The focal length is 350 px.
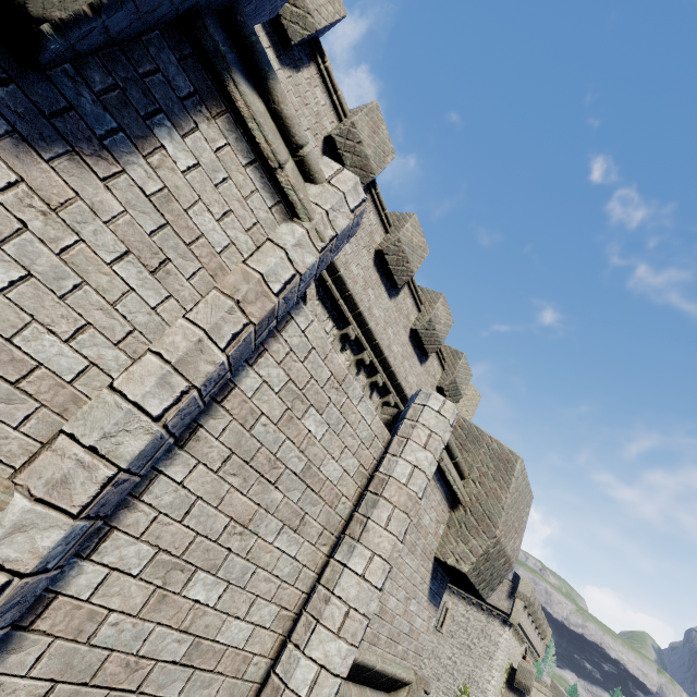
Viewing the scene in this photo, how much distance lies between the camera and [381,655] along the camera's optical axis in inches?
150

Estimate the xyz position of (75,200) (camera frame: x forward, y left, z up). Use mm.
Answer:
(1501, 1175, 636)

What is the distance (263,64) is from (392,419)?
13.3 ft

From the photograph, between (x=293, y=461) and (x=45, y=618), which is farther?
(x=293, y=461)

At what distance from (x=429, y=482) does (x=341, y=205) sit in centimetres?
316

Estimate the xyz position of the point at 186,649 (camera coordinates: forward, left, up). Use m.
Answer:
(2.54, 1.18, -2.19)

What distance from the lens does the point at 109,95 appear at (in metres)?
1.56

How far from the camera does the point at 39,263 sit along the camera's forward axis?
1.43 meters

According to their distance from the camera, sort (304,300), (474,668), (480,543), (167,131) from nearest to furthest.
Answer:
(167,131) → (480,543) → (304,300) → (474,668)

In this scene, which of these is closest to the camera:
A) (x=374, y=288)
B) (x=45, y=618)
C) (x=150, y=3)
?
(x=150, y=3)

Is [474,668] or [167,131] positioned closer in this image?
[167,131]

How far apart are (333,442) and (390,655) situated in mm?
2654

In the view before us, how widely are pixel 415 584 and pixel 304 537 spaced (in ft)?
6.27

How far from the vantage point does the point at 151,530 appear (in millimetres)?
2285

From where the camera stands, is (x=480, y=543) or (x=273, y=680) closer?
(x=273, y=680)

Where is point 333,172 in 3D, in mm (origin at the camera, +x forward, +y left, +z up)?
(2648, 112, 1337)

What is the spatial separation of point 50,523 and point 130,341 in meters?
0.82

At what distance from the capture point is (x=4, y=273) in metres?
1.36

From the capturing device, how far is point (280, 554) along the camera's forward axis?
3143 mm

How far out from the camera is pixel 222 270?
2.03 meters

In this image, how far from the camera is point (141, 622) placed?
2.28 metres

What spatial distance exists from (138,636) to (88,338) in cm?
206

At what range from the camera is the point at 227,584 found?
2.75 metres
